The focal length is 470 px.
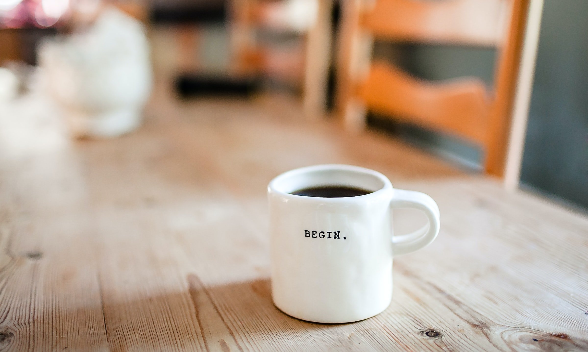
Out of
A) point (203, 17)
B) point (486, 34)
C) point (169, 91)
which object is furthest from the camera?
point (203, 17)

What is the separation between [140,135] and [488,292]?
3.12 ft

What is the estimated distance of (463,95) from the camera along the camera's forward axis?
34.0 inches

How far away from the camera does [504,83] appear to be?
76cm

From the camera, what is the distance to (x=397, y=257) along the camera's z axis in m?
0.53

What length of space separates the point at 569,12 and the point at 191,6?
1.85 metres

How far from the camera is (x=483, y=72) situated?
0.91 metres

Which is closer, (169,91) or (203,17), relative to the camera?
(169,91)

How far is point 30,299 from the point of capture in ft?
1.48

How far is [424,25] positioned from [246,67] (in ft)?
3.82

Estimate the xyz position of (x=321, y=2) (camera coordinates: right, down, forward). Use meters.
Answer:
(0.08, -0.49, 1.34)

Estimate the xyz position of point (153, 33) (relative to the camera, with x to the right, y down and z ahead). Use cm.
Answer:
(-75, -76, 252)

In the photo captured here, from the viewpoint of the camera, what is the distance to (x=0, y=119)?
1.35 metres

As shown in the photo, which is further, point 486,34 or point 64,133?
point 64,133

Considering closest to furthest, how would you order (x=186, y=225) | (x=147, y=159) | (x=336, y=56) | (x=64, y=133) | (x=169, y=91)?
(x=186, y=225) → (x=147, y=159) → (x=64, y=133) → (x=336, y=56) → (x=169, y=91)

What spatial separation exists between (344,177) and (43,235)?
408 millimetres

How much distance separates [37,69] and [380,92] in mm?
2044

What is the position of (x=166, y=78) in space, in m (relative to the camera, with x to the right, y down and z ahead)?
(-0.61, -0.47, 2.26)

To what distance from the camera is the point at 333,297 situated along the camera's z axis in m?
0.39

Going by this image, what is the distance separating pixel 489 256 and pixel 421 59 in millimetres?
700

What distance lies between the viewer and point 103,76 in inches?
43.1

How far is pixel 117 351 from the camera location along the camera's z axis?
373mm

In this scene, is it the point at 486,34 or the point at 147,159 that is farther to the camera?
the point at 147,159
